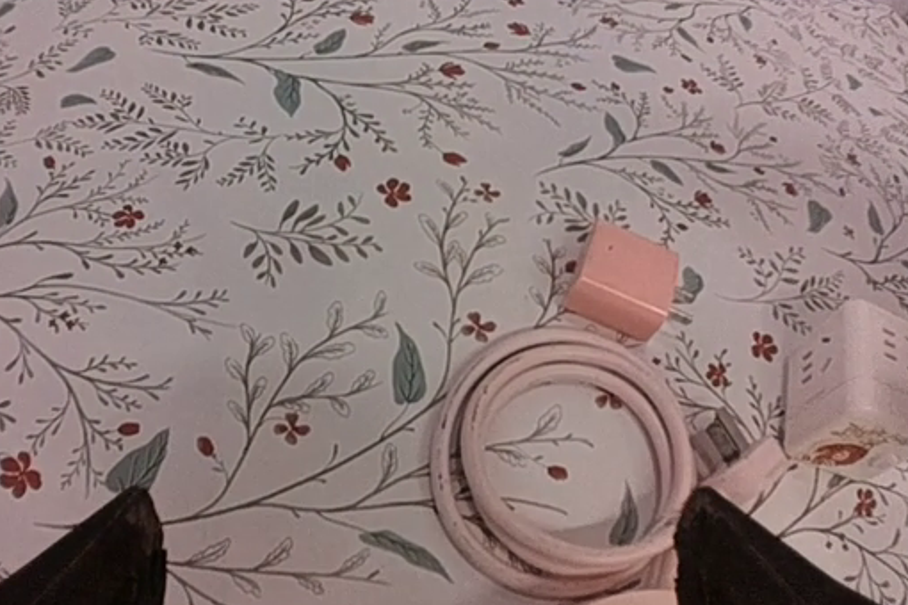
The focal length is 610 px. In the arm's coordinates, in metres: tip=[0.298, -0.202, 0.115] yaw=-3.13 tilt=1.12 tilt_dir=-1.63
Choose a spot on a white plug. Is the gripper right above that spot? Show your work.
White plug: pixel (862, 411)
Going straight down, the gripper lands at: (370, 586)
Offset right in the image ≈ 0.182 m
Offset up in the image ≈ 0.041 m
Image right, in the arm's axes = (cos(yaw), sin(yaw)) = (cos(-3.13), sin(-3.13)) = (-1.000, -0.012)
Image up, in the arm's axes = (-sin(yaw), cos(yaw)) = (0.012, -1.000)
Move = offset right * image right + offset up * image up = 0.182 * (-1.000, -0.012) + 0.041 * (0.012, -1.000) = (-0.182, -0.043) m
Target = tip + move = (0.298, -0.202) + (-0.182, -0.043) = (0.116, -0.245) m
Distance to move = sqrt((-0.182)^2 + (-0.043)^2) = 0.187 m
Lined up (within 0.02 m)? 0.187 >= 0.02, so no
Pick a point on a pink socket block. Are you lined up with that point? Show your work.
Pink socket block: pixel (622, 290)
Going straight down, the gripper lands at: (370, 586)
Offset right in the image ≈ 0.097 m
Offset up in the image ≈ 0.111 m
Image right, in the arm's axes = (cos(yaw), sin(yaw)) = (cos(-3.13), sin(-3.13)) = (-1.000, -0.012)
Image up, in the arm's axes = (-sin(yaw), cos(yaw)) = (0.012, -1.000)
Move = offset right * image right + offset up * image up = 0.097 * (-1.000, -0.012) + 0.111 * (0.012, -1.000) = (-0.096, -0.112) m
Target = tip + move = (0.298, -0.202) + (-0.096, -0.112) = (0.202, -0.314) m
Distance to move = sqrt((-0.096)^2 + (-0.112)^2) = 0.148 m
Lined up (within 0.02 m)? 0.148 >= 0.02, so no
